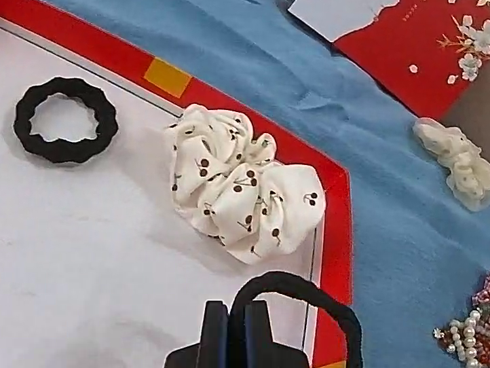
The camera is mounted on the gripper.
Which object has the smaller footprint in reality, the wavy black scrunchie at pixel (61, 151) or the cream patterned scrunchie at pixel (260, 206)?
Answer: the wavy black scrunchie
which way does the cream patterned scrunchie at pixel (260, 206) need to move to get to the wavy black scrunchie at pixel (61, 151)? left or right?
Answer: left
